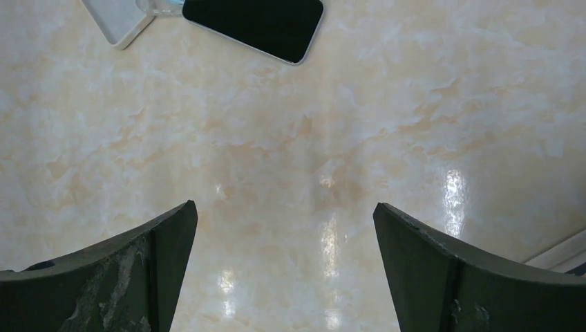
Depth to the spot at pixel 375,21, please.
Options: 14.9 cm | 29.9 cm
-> 29.9 cm
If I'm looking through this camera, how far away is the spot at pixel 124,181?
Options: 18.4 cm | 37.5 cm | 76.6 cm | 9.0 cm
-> 37.5 cm
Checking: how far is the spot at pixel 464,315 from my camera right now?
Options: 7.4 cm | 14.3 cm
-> 7.4 cm
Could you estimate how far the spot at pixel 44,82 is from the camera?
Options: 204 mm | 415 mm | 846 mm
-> 415 mm
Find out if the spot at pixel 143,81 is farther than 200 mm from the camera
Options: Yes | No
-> Yes
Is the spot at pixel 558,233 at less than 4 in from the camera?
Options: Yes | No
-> No
